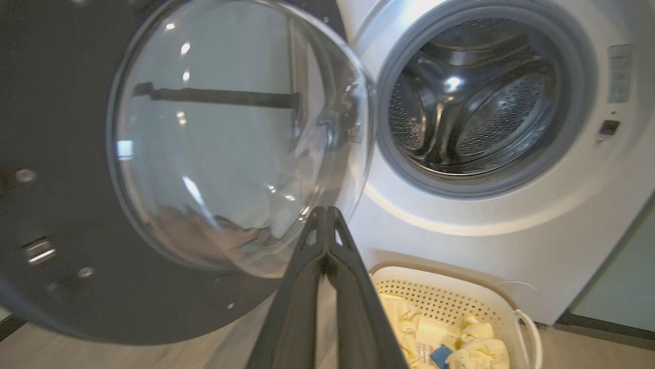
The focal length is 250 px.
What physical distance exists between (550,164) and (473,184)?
12.1 centimetres

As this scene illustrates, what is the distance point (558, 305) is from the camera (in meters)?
0.513

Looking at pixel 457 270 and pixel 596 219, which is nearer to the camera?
pixel 596 219

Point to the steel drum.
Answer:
(460,102)

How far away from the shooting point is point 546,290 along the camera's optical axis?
1.654ft

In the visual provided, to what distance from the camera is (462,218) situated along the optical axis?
51.0cm

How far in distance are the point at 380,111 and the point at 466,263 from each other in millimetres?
377

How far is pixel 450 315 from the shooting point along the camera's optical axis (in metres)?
0.559

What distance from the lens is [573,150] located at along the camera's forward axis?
38.5 cm

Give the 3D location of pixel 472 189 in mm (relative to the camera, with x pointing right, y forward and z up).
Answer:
(279, 479, -19)

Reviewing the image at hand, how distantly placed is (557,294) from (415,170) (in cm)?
39.5

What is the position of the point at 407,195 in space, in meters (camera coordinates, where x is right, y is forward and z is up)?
(0.171, 0.529, -0.034)

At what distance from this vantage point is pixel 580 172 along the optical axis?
394 millimetres

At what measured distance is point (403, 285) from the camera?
1.882 ft

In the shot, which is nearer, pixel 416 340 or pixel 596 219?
pixel 596 219

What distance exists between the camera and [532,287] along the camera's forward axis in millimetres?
511

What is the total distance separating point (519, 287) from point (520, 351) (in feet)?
0.517
